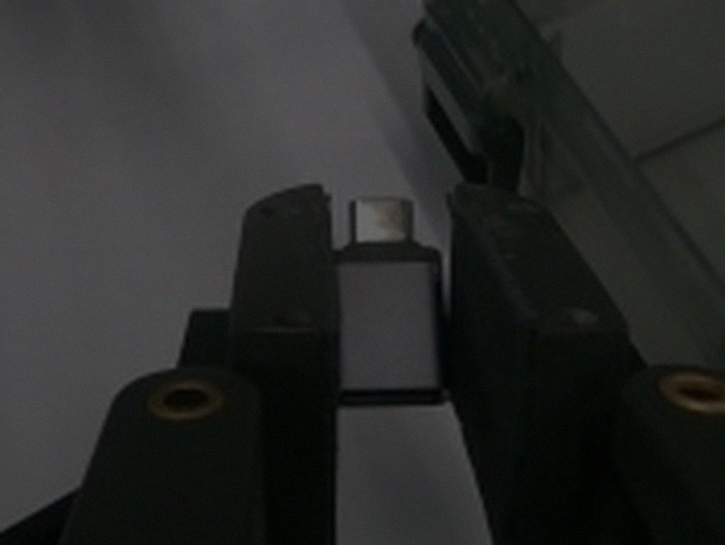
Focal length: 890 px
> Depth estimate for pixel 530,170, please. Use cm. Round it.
14 cm
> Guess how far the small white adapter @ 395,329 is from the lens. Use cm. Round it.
9 cm
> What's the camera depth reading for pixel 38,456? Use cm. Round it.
15 cm
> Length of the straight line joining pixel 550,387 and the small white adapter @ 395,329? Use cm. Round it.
3 cm
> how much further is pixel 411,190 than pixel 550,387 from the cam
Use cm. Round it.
9 cm
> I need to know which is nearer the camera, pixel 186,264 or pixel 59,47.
Pixel 186,264
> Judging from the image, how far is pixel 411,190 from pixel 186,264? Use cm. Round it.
4 cm
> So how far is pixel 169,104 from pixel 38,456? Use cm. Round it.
7 cm
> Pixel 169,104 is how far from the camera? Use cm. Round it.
18 cm
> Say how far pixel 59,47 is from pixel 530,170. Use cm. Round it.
11 cm
